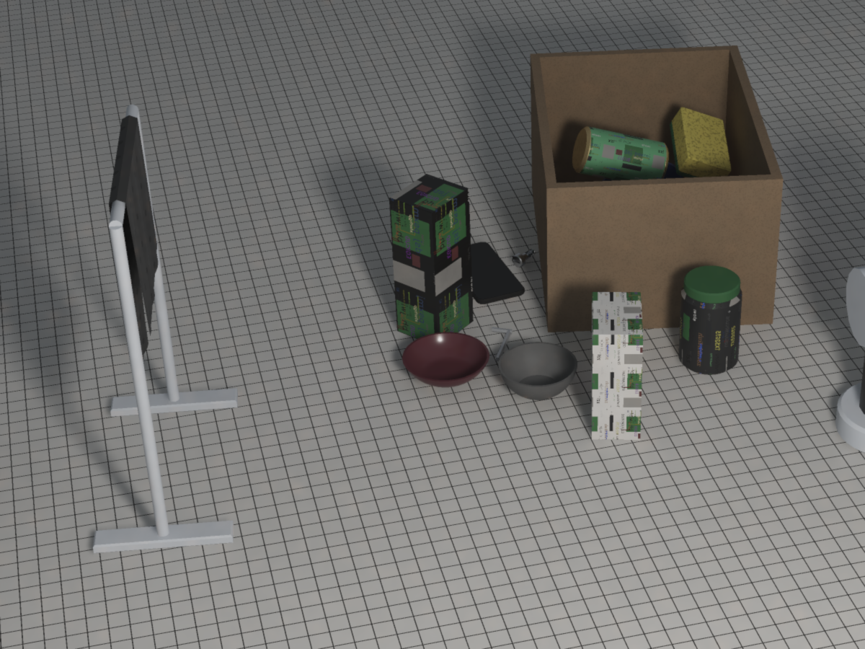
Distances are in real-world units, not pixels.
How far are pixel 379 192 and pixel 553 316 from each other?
46.8 centimetres

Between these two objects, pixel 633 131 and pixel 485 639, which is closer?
pixel 485 639

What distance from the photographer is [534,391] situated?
2318mm

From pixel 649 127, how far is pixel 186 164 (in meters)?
0.731

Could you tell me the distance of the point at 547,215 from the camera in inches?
93.82

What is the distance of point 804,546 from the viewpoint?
82.63 inches

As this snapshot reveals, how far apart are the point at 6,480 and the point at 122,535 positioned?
8.08 inches

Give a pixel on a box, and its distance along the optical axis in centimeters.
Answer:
[432, 257], 238.7 centimeters

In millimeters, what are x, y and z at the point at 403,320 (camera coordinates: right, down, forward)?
(-39, -5, 2481)

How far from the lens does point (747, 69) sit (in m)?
3.122

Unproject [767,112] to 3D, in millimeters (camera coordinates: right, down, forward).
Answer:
(538, -340, 2987)

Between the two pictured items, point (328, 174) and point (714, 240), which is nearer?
point (714, 240)

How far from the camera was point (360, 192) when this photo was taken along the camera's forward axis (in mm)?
2824

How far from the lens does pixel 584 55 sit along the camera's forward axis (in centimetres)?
268.4

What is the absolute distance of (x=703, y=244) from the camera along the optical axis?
2.409 metres

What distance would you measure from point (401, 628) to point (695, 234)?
0.699 meters

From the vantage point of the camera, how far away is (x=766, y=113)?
2.985 meters

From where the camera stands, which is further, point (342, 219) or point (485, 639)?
point (342, 219)
